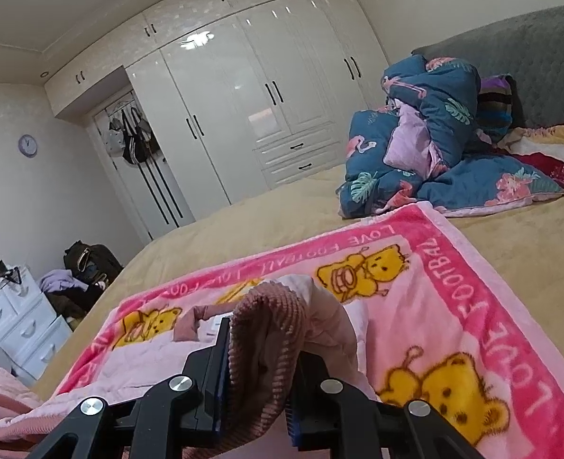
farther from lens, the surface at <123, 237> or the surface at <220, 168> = the surface at <123, 237>
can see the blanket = yes
